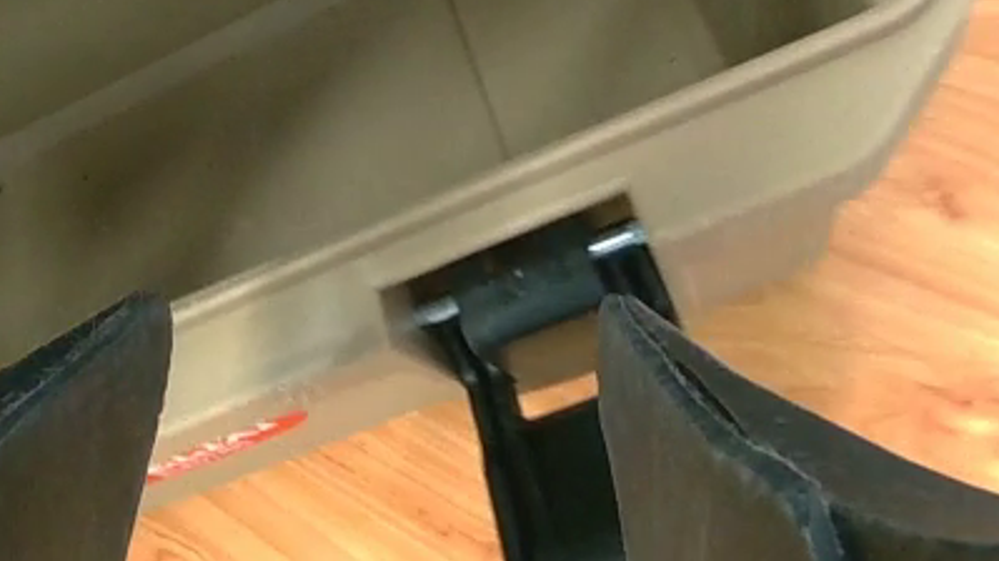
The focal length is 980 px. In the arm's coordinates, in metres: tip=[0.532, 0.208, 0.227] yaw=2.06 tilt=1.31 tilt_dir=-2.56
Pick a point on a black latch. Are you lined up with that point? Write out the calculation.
Black latch: at (547, 469)
Where the gripper would land if it went straight down: (488, 405)
Error right in the picture ≈ 0.013 m
Error up in the picture ≈ -0.014 m
Picture right, in the arm's axes = (cos(yaw), sin(yaw)) = (cos(2.06), sin(2.06)) = (-0.470, 0.883)
Picture up, in the arm's axes = (-sin(yaw), cos(yaw)) = (-0.883, -0.470)
Move = error right × picture right + error up × picture up = 0.013 × (-0.470, 0.883) + (-0.014) × (-0.883, -0.470) = (0.006, 0.018) m
New position = tip + move = (0.532, 0.208) + (0.006, 0.018) = (0.538, 0.226) m
Length of the move = √(0.006² + 0.018²) = 0.019 m
Lined up (within 0.02 m)? 0.019 < 0.02, so yes
